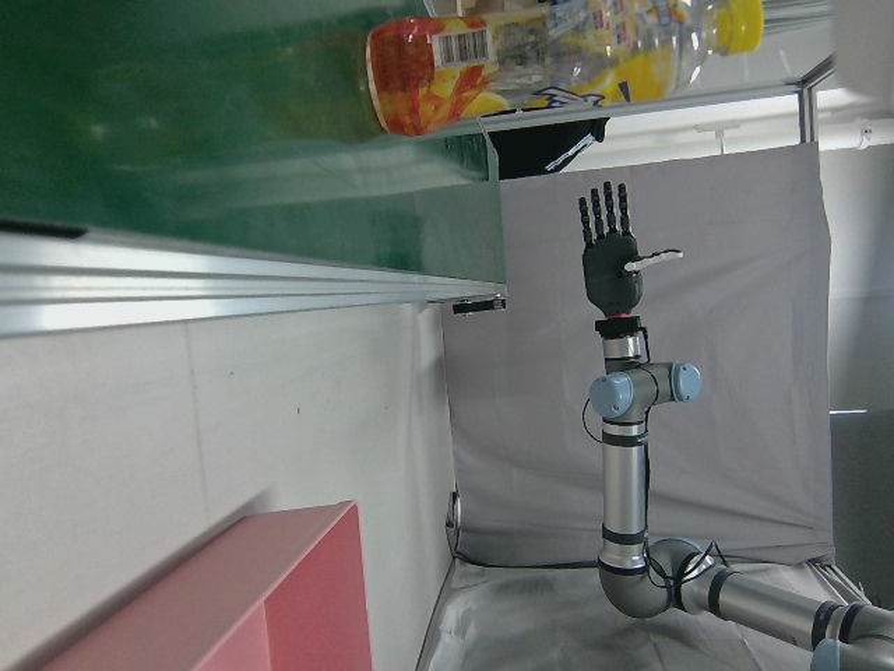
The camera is 9 cm above the shelf.
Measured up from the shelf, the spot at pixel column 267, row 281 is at 0 cm.
